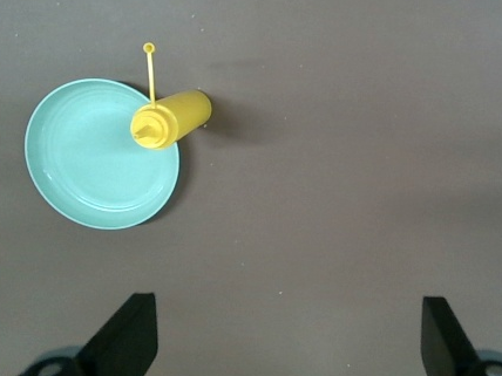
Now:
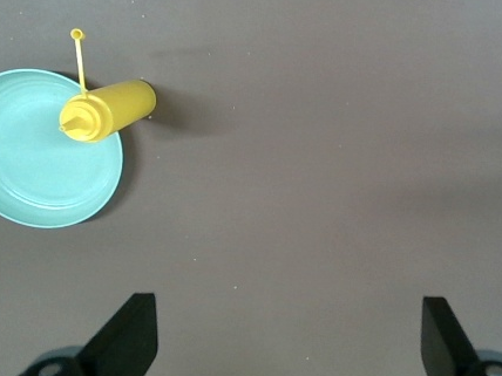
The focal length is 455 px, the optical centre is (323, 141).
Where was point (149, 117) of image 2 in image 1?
[204, 126]
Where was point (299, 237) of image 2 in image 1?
[344, 245]
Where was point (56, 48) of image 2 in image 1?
[121, 59]
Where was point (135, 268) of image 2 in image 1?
[186, 270]
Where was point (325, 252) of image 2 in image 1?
[369, 261]
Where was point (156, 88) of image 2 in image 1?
[212, 98]
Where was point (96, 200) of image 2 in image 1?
[152, 204]
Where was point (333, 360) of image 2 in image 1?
[374, 368]
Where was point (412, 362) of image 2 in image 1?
hidden
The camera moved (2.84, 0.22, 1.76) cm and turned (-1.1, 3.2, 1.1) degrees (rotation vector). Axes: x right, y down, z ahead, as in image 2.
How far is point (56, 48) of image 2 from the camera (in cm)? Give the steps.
Same point in image 1: (121, 59)
Lens distortion: small
Corrected for the turn = (121, 59) rotated by (1.1, -3.2, -1.1) degrees = (87, 52)
Disparity in x = 87 - 56 = 31 px
Pixels from centre = 87 - 323 = -236 px
Depth = (focal length * move right - pixels from centre * move ahead) / disparity = (455 * 2.84 - (-236) * 1.76) / 31 = (1292.2 - (-415.36)) / 31 = 1707.56 / 31 = 55.1 cm
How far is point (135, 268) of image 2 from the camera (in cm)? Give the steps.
Same point in image 1: (186, 270)
Lens distortion: small
Corrected for the turn = (186, 270) rotated by (1.1, -3.2, -1.1) degrees = (161, 266)
Disparity in x = 161 - 135 = 26 px
Pixels from centre = 161 - 323 = -162 px
Depth = (focal length * move right - pixels from centre * move ahead) / disparity = (455 * 2.84 - (-162) * 1.76) / 26 = (1292.2 - (-285.12)) / 26 = 1577.32 / 26 = 60.7 cm
